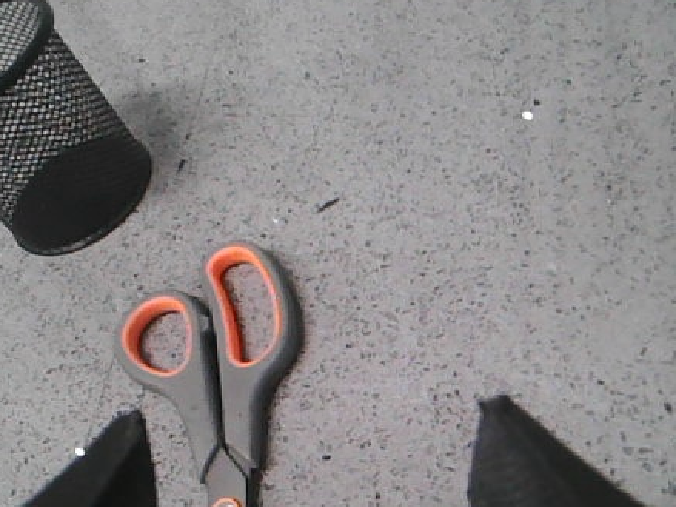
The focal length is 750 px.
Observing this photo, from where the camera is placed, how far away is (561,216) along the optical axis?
0.30 m

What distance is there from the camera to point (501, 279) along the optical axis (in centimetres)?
28.9

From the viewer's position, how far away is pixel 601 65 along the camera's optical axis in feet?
1.11

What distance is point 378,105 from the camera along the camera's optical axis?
37.2 centimetres

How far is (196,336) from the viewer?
0.30 m

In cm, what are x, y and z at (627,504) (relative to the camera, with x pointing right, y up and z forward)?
(3.1, -2.7, 8.4)

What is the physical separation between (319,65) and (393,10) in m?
0.05

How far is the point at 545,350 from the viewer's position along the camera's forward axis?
26.6 centimetres

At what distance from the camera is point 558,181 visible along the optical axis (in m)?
0.31

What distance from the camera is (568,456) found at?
94mm

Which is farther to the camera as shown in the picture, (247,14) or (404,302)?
(247,14)

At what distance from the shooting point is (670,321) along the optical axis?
25.9cm

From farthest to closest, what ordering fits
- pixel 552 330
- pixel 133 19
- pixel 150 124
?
pixel 133 19, pixel 150 124, pixel 552 330

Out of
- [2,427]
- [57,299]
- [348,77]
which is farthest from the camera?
[348,77]

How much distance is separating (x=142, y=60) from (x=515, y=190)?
263mm

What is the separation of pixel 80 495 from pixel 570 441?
0.19m

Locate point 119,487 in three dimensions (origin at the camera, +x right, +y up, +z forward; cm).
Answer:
(-2.7, -2.9, 9.3)

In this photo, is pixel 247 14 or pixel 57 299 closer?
pixel 57 299

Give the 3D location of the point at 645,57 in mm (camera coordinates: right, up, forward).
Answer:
(133, 85, 335)

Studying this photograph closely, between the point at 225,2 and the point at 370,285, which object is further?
the point at 225,2

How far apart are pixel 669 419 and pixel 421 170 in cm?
14.7

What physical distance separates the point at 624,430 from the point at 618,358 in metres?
0.03

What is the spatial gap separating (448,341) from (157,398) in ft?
0.40
